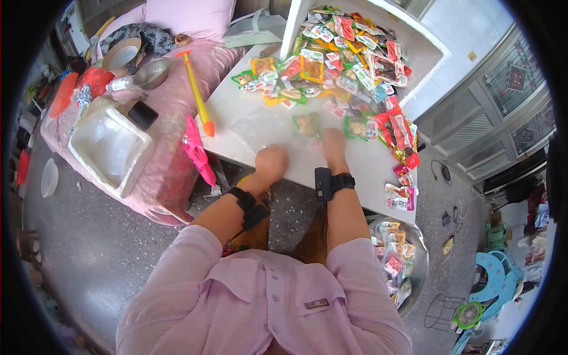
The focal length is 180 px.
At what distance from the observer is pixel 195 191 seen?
33.64 inches

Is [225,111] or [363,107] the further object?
[363,107]

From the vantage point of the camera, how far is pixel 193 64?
591 millimetres

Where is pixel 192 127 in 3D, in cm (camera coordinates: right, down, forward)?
(-26.9, -14.6, 46.3)

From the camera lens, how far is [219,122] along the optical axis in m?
0.489

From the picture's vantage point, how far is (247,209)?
378mm

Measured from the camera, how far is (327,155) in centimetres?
43.3

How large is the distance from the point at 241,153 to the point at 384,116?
0.507 m

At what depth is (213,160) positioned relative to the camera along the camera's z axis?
59.8cm

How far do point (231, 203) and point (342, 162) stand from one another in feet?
0.868

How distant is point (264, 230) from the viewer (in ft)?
1.587

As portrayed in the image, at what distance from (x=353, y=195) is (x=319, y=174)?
3.37 inches

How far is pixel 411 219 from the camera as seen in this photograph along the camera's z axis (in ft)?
1.684

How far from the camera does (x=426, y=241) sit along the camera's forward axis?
0.802 metres

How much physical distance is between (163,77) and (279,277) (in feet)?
2.702

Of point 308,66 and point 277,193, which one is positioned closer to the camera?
point 308,66

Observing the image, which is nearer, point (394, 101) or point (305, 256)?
point (305, 256)

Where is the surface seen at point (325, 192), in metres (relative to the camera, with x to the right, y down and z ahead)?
(0.085, 0.031, 0.369)

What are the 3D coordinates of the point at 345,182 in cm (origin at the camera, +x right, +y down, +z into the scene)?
(13.1, 1.0, 37.6)

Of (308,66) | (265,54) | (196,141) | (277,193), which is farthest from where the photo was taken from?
(277,193)

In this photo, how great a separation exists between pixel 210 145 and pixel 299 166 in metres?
0.250

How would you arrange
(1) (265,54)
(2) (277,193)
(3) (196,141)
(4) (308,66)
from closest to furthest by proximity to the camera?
(3) (196,141), (4) (308,66), (1) (265,54), (2) (277,193)

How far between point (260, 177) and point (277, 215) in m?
0.508
